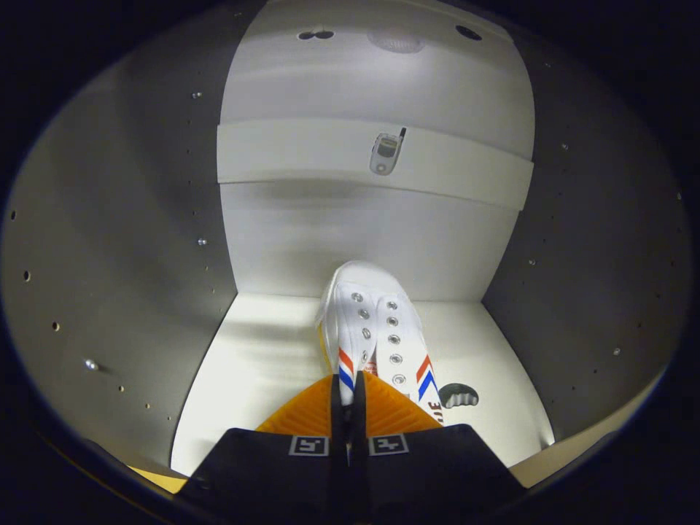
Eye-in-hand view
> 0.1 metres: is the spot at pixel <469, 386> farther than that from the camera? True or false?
True
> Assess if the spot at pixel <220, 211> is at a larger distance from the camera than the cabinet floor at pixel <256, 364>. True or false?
True
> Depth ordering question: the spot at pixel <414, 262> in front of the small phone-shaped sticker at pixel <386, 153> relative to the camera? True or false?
False
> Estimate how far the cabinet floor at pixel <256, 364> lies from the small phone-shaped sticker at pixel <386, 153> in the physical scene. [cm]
26.2 centimetres
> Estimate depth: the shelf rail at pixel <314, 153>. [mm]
205 millimetres
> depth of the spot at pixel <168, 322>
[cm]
13.7 centimetres
